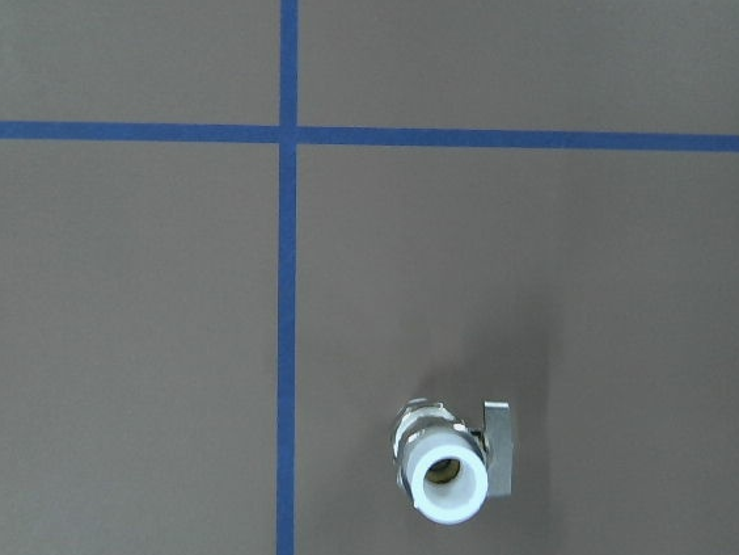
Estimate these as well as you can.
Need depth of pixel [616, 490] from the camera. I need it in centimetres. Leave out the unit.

36.1

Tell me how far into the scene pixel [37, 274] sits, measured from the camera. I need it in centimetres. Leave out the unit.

34.6

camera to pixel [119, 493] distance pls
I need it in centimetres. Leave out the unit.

34.9

